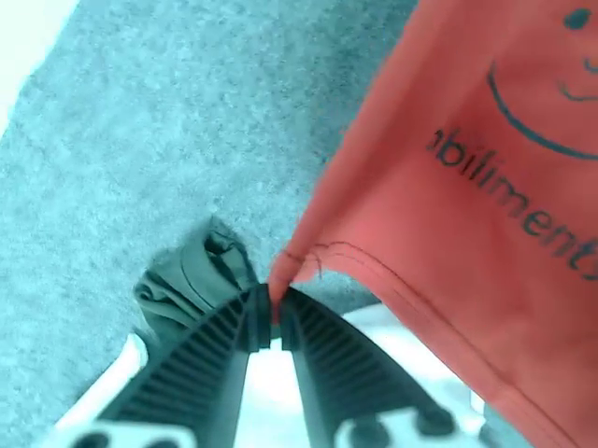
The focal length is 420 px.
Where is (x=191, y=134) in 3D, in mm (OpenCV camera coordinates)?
(-68, -57, 270)

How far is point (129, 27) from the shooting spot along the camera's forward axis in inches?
10.84

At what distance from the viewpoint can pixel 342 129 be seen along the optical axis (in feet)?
0.787

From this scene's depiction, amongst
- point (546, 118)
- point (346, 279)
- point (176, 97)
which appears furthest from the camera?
point (176, 97)

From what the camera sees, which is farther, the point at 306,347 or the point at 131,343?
the point at 131,343

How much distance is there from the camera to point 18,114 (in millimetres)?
313

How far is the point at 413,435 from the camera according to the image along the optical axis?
0.241ft

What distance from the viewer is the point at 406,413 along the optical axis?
0.260 feet

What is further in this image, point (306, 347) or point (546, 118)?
point (546, 118)

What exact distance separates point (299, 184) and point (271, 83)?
6.2cm

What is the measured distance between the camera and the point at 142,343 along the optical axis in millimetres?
290

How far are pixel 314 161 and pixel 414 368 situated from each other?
12.7cm

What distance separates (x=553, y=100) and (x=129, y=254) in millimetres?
263

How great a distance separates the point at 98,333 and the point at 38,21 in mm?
222

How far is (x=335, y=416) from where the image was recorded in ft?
0.269

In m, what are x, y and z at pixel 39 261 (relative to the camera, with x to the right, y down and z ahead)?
(-0.196, 0.029, 0.323)

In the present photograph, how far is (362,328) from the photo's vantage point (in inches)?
9.27

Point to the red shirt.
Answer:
[467,188]
